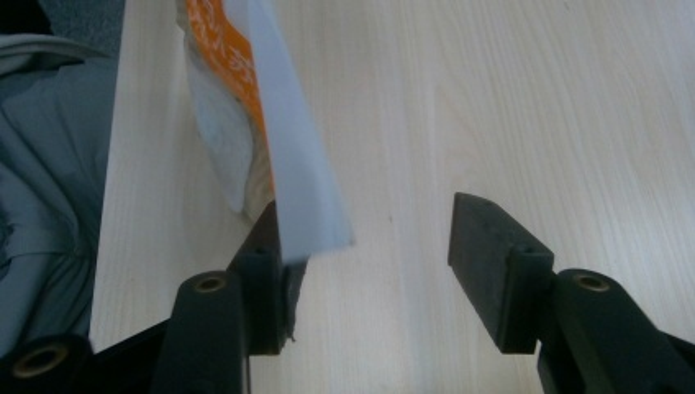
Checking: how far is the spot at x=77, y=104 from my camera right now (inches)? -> 11.7 in
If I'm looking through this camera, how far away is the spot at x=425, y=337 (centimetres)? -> 23.7 cm
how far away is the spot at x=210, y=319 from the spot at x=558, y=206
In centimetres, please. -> 29.3 cm
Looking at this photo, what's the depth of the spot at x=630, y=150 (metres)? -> 0.307 m
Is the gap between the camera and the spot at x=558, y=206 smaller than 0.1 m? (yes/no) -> No
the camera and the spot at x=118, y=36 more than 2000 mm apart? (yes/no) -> No
